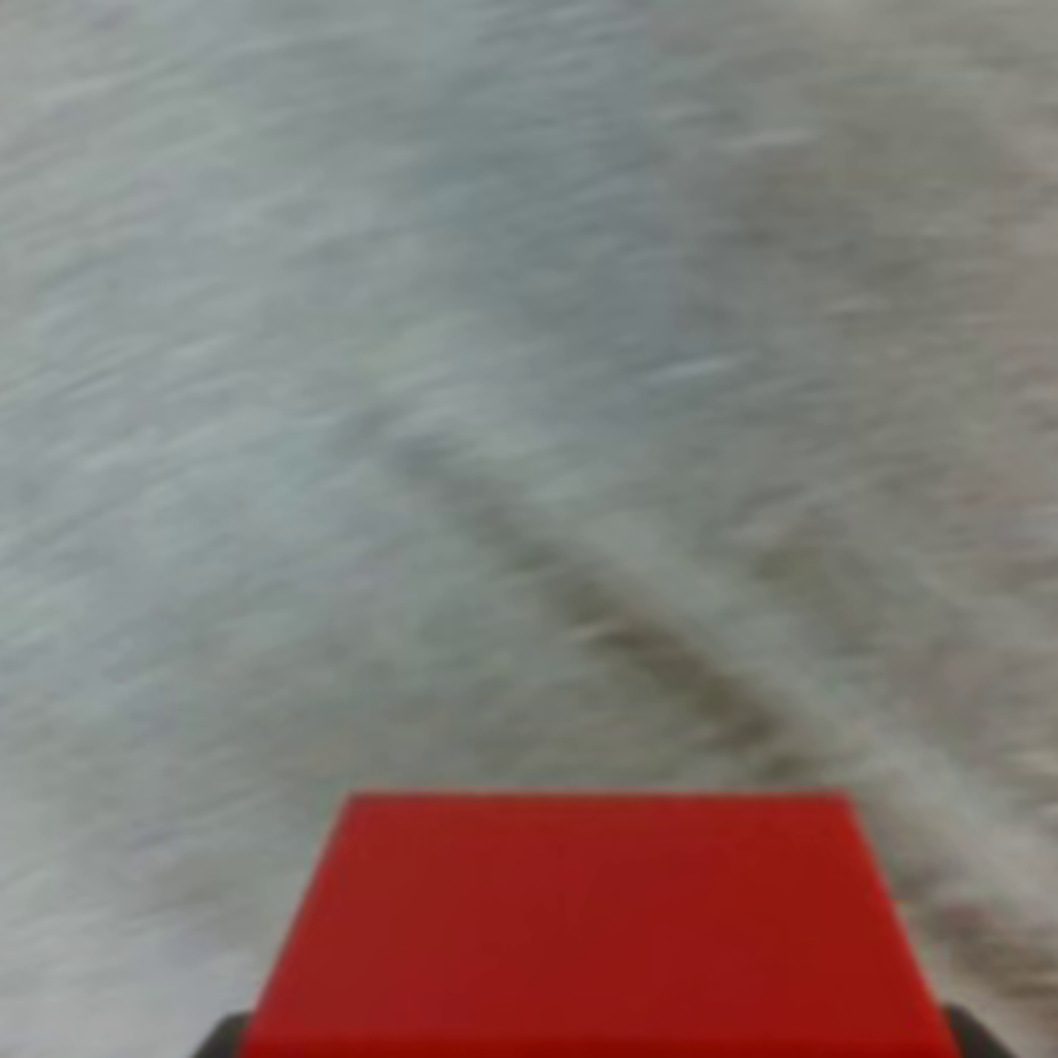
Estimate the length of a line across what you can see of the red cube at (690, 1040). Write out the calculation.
True size ≈ 3.9 cm
Edges: (246, 1040), (951, 1040)
Apparent size = 951 − 246 = 705 px
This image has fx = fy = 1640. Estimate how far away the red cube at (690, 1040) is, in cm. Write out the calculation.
Distance = focal length × true size / apparent size = 1640 × 3.9 / 705 = 9.1 cm
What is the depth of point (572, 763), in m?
0.247
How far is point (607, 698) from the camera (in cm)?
24.5
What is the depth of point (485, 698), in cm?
24.5
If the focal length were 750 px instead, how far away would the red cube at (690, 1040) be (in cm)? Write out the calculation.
Distance = focal length × true size / apparent size = 750 × 3.9 / 705 = 4.1 cm
